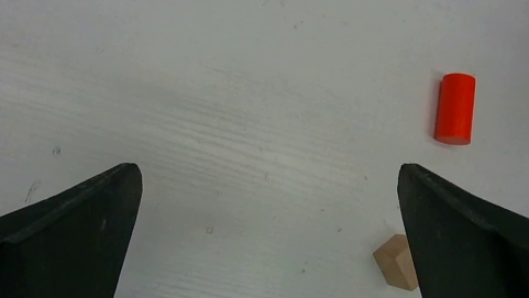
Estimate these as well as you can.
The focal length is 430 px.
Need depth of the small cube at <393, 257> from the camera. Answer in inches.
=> 10.4 inches
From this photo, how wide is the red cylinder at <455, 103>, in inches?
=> 1.0 inches
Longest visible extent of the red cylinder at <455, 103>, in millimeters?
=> 53 millimeters
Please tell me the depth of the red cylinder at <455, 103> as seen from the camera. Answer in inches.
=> 12.4 inches
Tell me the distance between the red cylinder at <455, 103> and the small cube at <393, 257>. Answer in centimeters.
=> 12.5 centimeters
